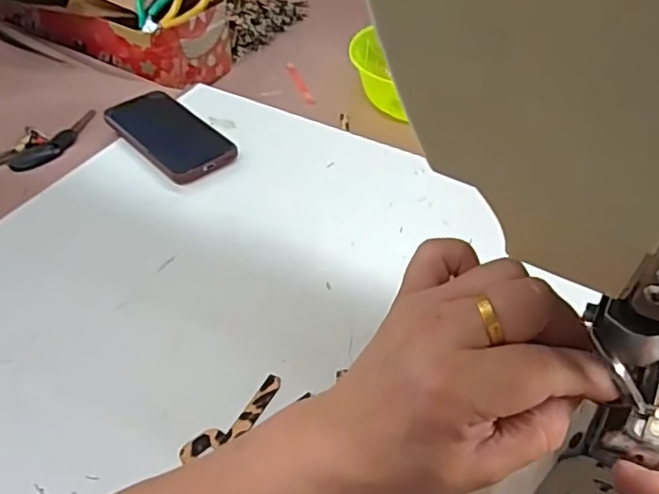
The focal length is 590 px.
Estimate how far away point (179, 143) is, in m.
0.625
